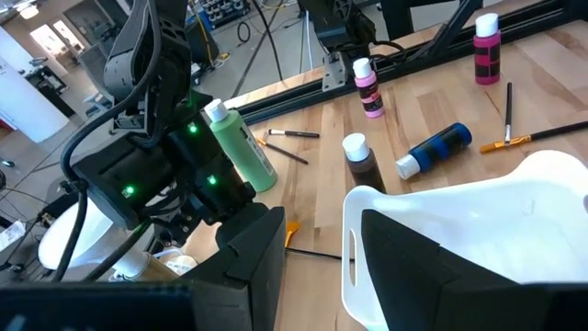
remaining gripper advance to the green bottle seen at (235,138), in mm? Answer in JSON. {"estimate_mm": 323}
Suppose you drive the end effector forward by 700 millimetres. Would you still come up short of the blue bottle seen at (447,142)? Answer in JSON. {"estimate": false}
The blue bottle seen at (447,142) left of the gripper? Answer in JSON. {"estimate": false}
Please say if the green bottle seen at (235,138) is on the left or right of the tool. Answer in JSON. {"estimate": "left"}
